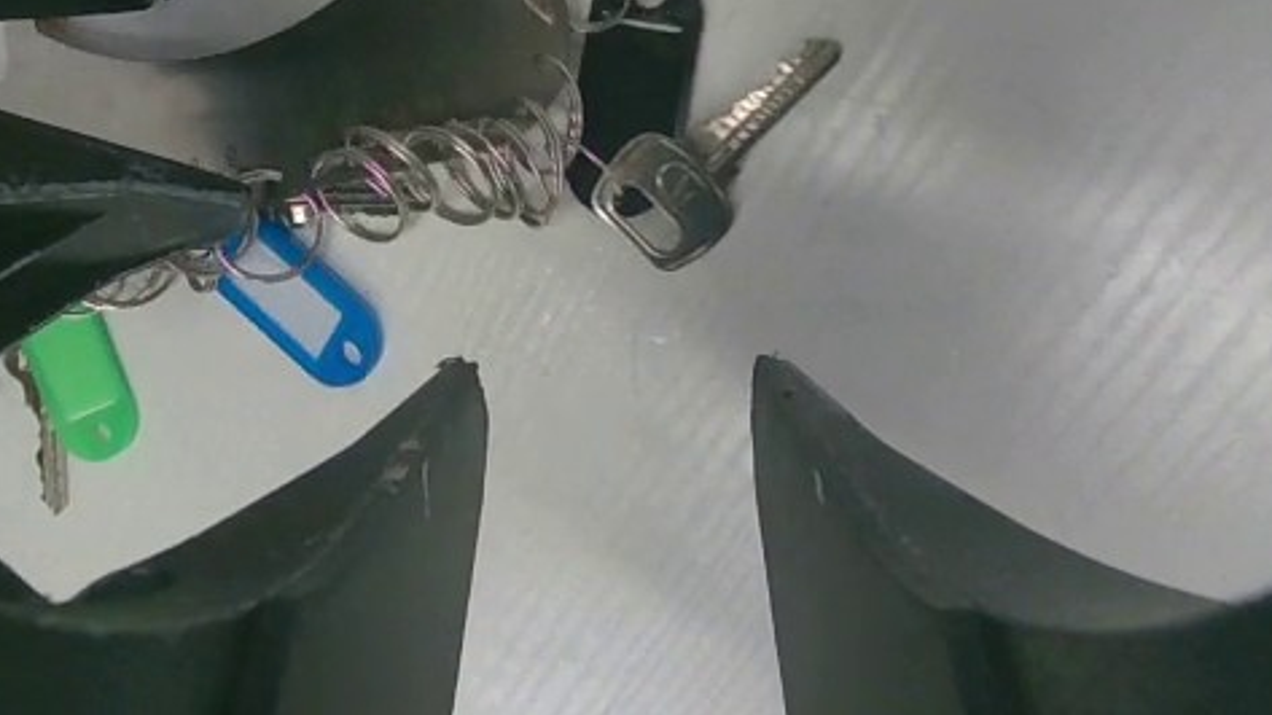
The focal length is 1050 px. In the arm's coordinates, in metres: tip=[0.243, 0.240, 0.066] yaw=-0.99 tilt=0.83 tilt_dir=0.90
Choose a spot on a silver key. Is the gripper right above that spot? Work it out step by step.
Silver key: pixel (681, 178)
Spot straight below the gripper: (712, 325)
Gap right in the image ≈ -0.005 m
Gap up in the image ≈ 0.029 m
Image right, in the arm's axes = (cos(yaw), sin(yaw)) = (cos(-0.99), sin(-0.99)) = (0.549, -0.836)
Image up, in the arm's axes = (-sin(yaw), cos(yaw)) = (0.836, 0.549)
Move = gap right × image right + gap up × image up = -0.005 × (0.549, -0.836) + 0.029 × (0.836, 0.549) = (0.021, 0.020) m
New position = tip + move = (0.243, 0.240) + (0.021, 0.020) = (0.264, 0.260) m
Distance to move = √(0.021² + 0.020²) = 0.029 m
Lined up (within 0.02 m)? 0.029 ≥ 0.02, so no
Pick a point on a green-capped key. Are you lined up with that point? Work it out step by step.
Green-capped key: pixel (71, 353)
Spot straight below the gripper: (712, 325)
Gap right in the image ≈ -0.155 m
Gap up in the image ≈ -0.013 m
Image right, in the arm's axes = (cos(yaw), sin(yaw)) = (cos(-0.99), sin(-0.99)) = (0.549, -0.836)
Image up, in the arm's axes = (-sin(yaw), cos(yaw)) = (0.836, 0.549)
Move = gap right × image right + gap up × image up = -0.155 × (0.549, -0.836) + (-0.013) × (0.836, 0.549) = (-0.096, 0.122) m
New position = tip + move = (0.243, 0.240) + (-0.096, 0.122) = (0.147, 0.362) m
Distance to move = √((-0.096)² + 0.122²) = 0.155 m
Lined up (within 0.02 m)? 0.155 ≥ 0.02, so no
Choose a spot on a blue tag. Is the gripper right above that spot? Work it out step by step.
Blue tag: pixel (315, 315)
Spot straight below the gripper: (712, 325)
Gap right in the image ≈ -0.088 m
Gap up in the image ≈ -0.002 m
Image right, in the arm's axes = (cos(yaw), sin(yaw)) = (cos(-0.99), sin(-0.99)) = (0.549, -0.836)
Image up, in the arm's axes = (-sin(yaw), cos(yaw)) = (0.836, 0.549)
Move = gap right × image right + gap up × image up = -0.088 × (0.549, -0.836) + (-0.002) × (0.836, 0.549) = (-0.050, 0.072) m
New position = tip + move = (0.243, 0.240) + (-0.050, 0.072) = (0.193, 0.312) m
Distance to move = √((-0.050)² + 0.072²) = 0.088 m
Lined up (within 0.02 m)? 0.088 ≥ 0.02, so no
